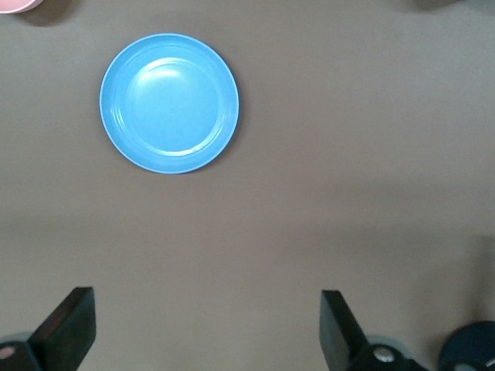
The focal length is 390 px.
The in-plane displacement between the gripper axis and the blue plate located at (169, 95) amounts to 0.084 m left and 0.106 m up.
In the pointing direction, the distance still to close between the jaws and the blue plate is 0.413 m.
